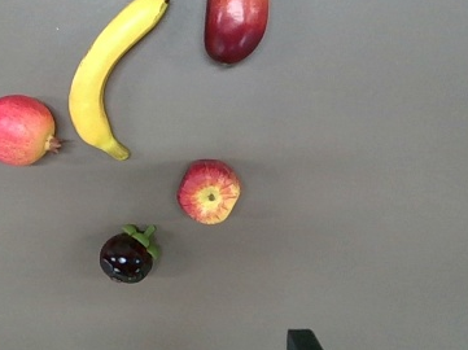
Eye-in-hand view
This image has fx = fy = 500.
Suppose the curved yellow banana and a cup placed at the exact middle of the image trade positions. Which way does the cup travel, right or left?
Left.
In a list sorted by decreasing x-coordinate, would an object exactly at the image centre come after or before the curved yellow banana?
Before.
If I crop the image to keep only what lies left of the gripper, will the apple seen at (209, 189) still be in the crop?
No.
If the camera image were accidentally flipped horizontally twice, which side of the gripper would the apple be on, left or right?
Right.
